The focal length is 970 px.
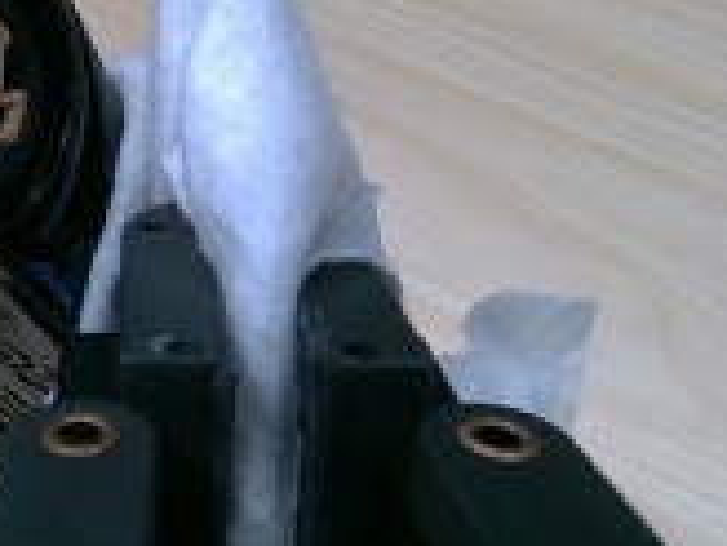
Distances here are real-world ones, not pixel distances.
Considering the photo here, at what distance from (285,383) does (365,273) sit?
1.3 cm

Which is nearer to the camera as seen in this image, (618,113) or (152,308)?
(152,308)

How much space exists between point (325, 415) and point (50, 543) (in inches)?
1.05

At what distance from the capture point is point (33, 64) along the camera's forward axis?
0.098 meters

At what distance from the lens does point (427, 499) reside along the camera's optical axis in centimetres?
7.0

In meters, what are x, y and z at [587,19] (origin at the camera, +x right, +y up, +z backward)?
(0.060, 0.070, -0.283)

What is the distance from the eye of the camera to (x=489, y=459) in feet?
0.231

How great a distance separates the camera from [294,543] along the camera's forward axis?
8.4 cm

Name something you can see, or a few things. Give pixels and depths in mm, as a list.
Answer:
- folded white wipe (232, 95): 94 mm

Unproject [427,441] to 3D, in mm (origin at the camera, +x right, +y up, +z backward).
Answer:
(4, -12, -72)

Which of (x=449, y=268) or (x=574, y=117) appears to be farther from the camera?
(x=574, y=117)

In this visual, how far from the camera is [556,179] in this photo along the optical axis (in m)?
0.245

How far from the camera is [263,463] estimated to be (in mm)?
87

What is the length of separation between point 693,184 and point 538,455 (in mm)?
184

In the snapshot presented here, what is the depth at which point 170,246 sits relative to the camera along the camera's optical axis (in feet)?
0.298

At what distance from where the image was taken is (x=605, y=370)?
0.691 feet

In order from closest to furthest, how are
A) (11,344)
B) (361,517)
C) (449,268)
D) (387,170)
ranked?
(361,517)
(11,344)
(449,268)
(387,170)

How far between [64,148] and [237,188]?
0.022 metres
